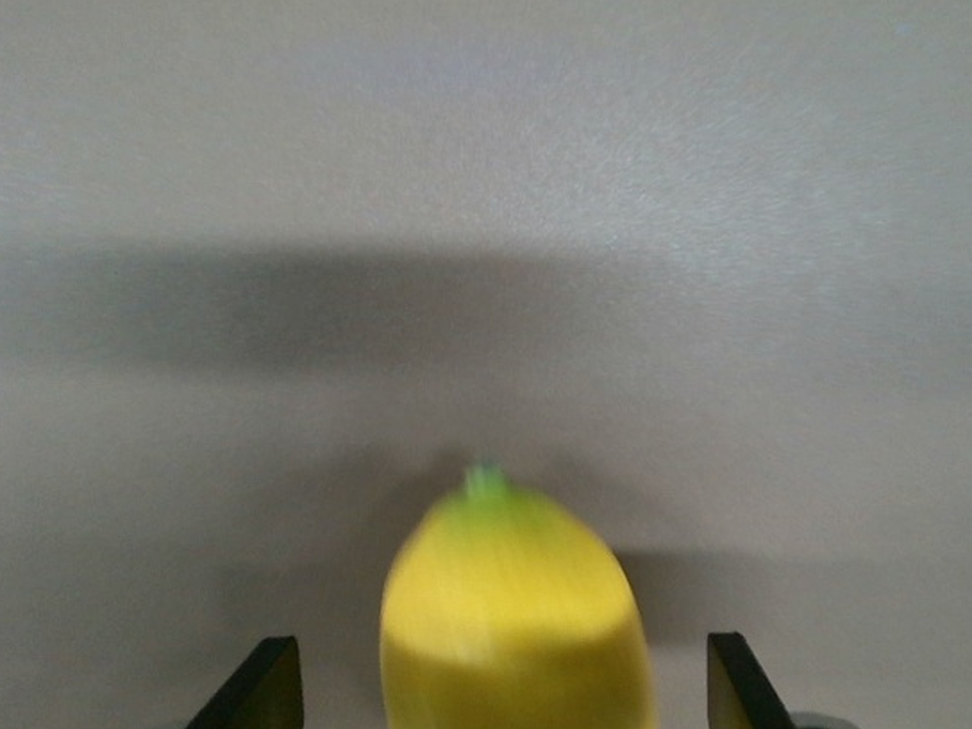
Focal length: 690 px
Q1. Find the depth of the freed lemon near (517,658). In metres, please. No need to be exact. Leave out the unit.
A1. 0.13

